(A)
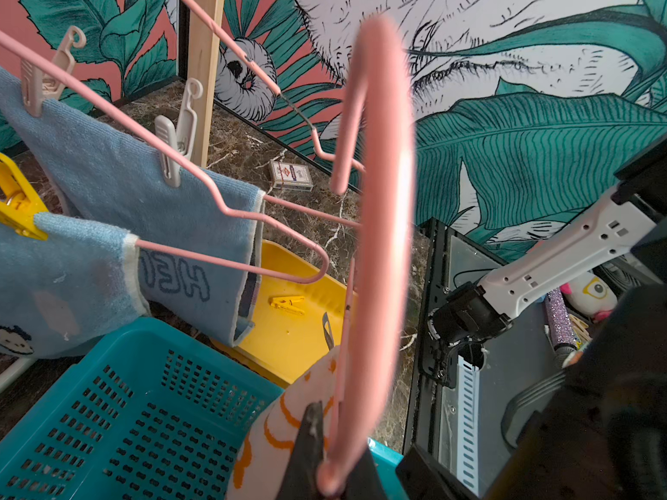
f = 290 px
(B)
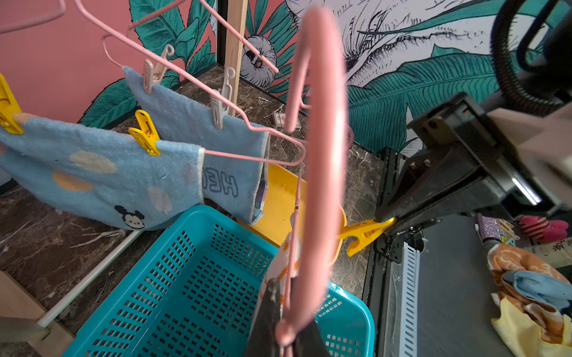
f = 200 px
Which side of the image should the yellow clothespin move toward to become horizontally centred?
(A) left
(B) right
(B) right

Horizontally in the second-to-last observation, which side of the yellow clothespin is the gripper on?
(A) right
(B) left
(A) right

